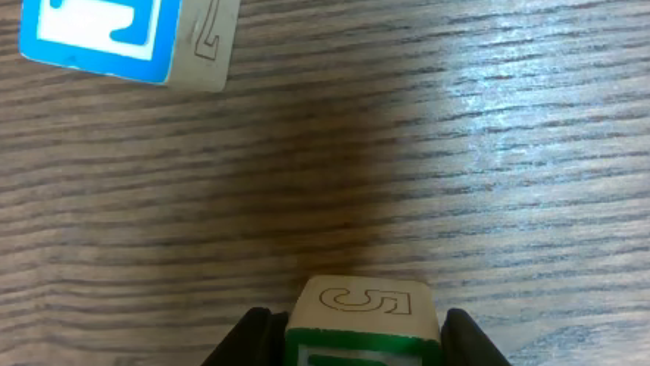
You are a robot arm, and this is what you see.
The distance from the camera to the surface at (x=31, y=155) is thirteen centimetres.
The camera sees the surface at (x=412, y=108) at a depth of eleven centimetres.
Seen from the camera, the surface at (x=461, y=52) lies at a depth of eleven centimetres.
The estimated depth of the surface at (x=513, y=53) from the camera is eleven centimetres.
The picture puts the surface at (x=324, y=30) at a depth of eleven centimetres.
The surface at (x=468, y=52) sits eleven centimetres from the camera.
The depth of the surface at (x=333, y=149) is eleven centimetres.
